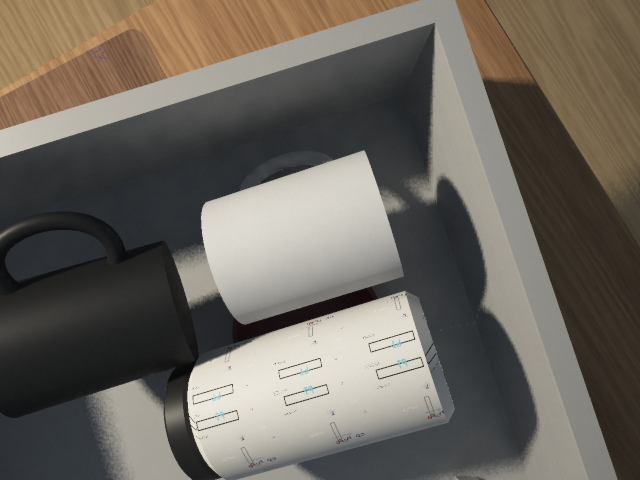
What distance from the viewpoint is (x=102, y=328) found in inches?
11.01

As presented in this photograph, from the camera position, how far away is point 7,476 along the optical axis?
38.2 cm

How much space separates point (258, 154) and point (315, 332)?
0.511 ft

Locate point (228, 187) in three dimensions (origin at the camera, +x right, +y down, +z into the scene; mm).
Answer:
(-67, -38, 394)

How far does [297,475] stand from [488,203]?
0.234 metres

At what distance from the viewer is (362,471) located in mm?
383

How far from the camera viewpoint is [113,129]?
0.943 ft

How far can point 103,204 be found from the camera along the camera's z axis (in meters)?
0.393

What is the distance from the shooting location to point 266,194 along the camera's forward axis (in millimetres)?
300

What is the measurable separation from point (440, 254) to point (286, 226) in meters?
0.149

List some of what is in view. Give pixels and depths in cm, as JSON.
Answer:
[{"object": "jar", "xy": [307, 391], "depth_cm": 28.0}]

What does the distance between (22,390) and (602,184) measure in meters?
1.270

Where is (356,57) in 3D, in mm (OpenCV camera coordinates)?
(20, -99, 295)

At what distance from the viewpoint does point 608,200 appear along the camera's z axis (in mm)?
397

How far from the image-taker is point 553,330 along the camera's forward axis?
27.2 centimetres

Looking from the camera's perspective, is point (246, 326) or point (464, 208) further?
point (246, 326)

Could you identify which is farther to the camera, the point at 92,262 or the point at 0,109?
the point at 0,109

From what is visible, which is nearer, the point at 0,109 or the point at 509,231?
the point at 509,231
